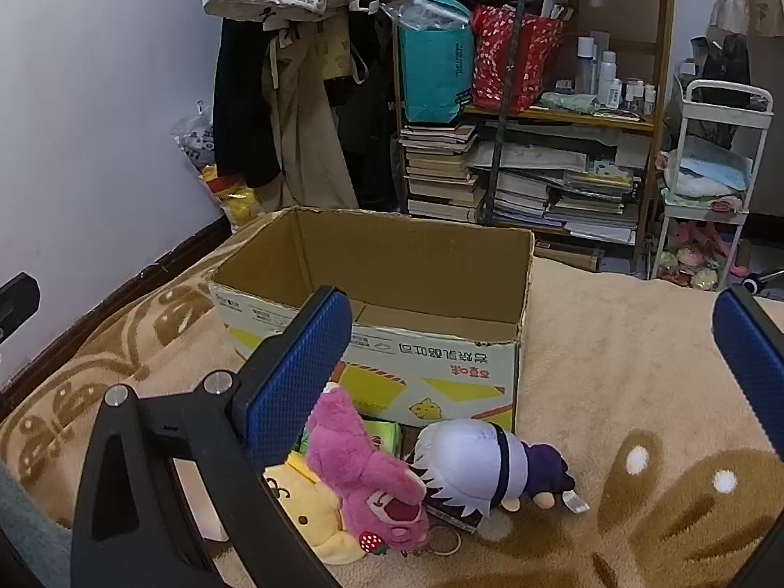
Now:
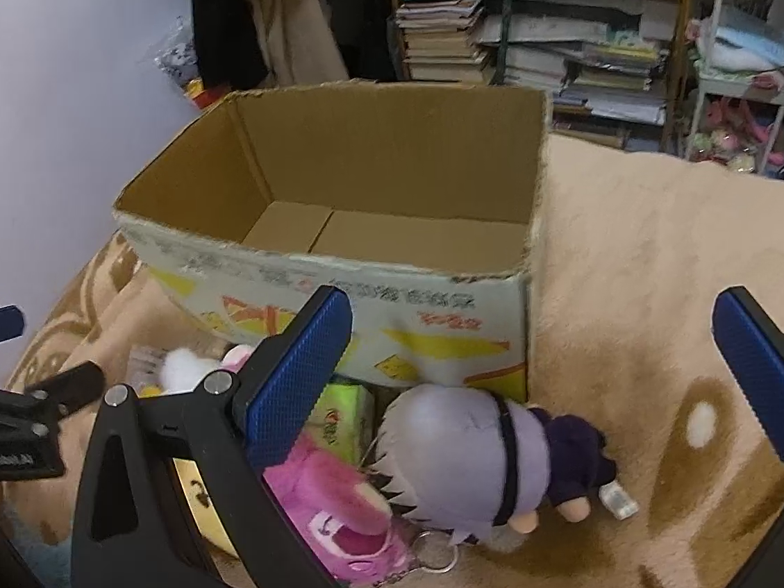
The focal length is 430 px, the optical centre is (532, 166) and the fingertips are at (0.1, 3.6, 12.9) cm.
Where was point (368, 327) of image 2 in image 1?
[413, 376]
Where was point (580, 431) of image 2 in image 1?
[549, 454]
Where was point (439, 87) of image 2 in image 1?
[453, 220]
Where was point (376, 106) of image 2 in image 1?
[410, 233]
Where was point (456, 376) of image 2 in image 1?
[467, 414]
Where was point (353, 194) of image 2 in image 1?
[383, 292]
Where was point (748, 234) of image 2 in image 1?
[683, 334]
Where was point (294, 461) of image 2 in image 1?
[362, 454]
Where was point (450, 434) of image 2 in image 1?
[467, 440]
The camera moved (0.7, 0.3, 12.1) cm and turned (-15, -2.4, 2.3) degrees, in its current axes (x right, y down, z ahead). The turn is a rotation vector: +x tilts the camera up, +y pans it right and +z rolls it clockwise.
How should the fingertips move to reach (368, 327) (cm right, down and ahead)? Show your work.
Same point in image 1: (413, 376)
Lens distortion: significant, but it mostly cancels in the depth
Without the rotation = (413, 376) rotated by (15, 2.4, -2.3) degrees = (447, 252)
Parallax in x = 447 - 368 = 79 px
Pixels from centre = 447 - 532 = -85 px
Depth = (focal length · move right - pixels from centre · move ahead) / parallax = (430 · 0.7 - (-85) · 12.1) / 79 = (301 - (-1028.5)) / 79 = 1329.5 / 79 = 16.8 cm
Right of the camera ≈ -7.1 cm
Down from the camera ≈ 7.0 cm
From the fingertips = (right, down, depth) - fingertips = (-7.1, 7.0, 16.8) - (0.1, 3.6, 12.9) = (-7.2, 3.4, 3.9) cm
Between the fingers? no
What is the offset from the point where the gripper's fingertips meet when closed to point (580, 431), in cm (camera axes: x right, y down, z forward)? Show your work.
Same point in image 1: (549, 454)
Lens distortion: too large to triangulate
Depth by eye ≈ 16.9 cm
Right of the camera ≈ 2.2 cm
Down from the camera ≈ 12.1 cm
From the fingertips = (right, down, depth) - fingertips = (2.2, 12.1, 16.9) - (0.1, 3.6, 12.9) = (2.1, 8.5, 4.0) cm
Between the fingers? no
